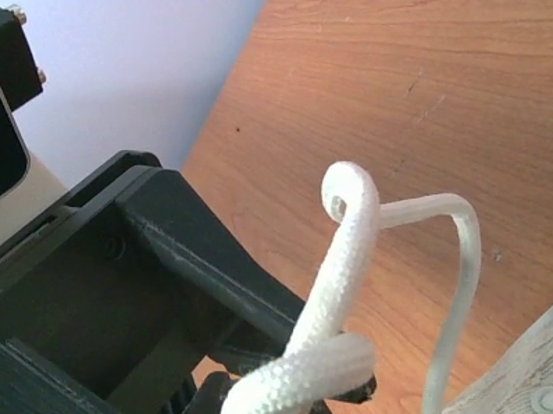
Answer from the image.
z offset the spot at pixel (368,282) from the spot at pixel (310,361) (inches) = 9.2
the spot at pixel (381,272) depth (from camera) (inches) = 11.6
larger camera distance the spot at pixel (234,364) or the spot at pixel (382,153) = spot at pixel (382,153)
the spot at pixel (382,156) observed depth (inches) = 13.0
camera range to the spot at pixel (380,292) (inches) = 11.4
